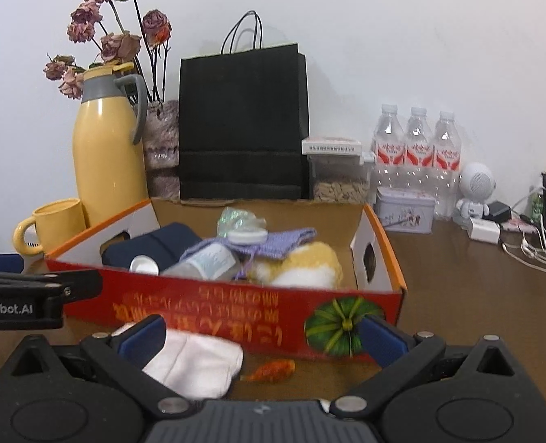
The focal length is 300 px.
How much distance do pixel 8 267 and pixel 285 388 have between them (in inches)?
9.71

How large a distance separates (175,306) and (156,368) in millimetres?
54

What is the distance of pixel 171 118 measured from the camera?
0.584 m

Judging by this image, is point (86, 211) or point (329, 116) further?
point (329, 116)

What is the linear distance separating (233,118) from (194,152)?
0.355 feet

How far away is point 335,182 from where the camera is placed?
0.529 m

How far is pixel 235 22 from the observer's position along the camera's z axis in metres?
0.584

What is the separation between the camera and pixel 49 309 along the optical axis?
101 millimetres

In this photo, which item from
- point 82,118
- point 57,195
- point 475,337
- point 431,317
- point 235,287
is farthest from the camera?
point 57,195

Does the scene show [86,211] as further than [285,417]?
Yes

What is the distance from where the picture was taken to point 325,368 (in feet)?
0.702

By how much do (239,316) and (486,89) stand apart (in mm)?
670

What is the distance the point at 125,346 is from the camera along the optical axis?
90 millimetres

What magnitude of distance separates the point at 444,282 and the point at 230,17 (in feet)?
2.221

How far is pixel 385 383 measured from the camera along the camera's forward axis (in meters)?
0.062

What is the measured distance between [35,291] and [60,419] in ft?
0.272

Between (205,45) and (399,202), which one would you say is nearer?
(399,202)

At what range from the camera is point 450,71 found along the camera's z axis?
50.7 centimetres

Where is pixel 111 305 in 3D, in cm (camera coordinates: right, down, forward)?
(-14.6, 7.5, 23.9)

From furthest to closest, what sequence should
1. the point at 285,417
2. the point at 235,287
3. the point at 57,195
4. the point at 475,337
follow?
the point at 57,195
the point at 475,337
the point at 235,287
the point at 285,417

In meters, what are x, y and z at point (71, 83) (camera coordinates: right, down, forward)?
(-0.404, -0.291, 0.472)

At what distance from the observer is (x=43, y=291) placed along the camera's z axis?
0.325 ft

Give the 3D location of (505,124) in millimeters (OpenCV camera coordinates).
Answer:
(516, -226, 502)
